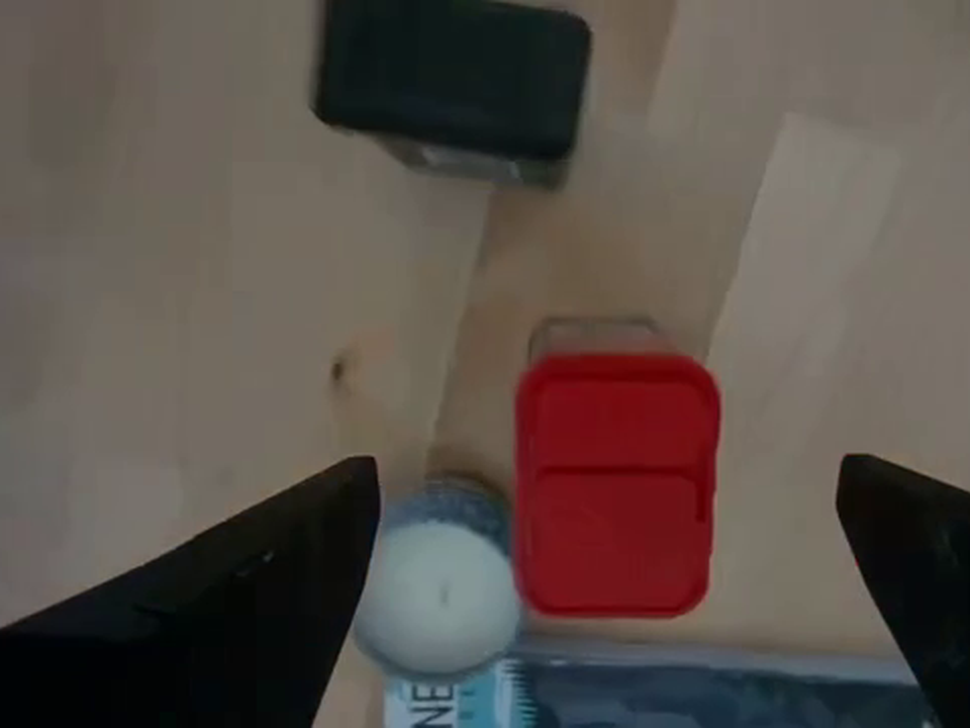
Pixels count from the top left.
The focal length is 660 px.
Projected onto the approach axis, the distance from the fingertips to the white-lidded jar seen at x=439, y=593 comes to 0.074 metres.
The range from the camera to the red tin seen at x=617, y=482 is 0.151 metres.
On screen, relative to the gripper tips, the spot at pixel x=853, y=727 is lower.
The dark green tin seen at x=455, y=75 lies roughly 0.089 metres from the fingertips.
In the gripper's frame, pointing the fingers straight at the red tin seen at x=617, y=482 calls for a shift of 0.005 metres right and 0.020 metres down.
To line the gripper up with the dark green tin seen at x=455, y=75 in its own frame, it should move 0.030 metres left and 0.067 metres up.
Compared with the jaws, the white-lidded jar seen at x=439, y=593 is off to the left.
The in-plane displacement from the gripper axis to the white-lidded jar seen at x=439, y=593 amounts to 0.046 metres left and 0.082 metres down.
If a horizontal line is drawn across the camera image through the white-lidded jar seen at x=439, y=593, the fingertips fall above it.
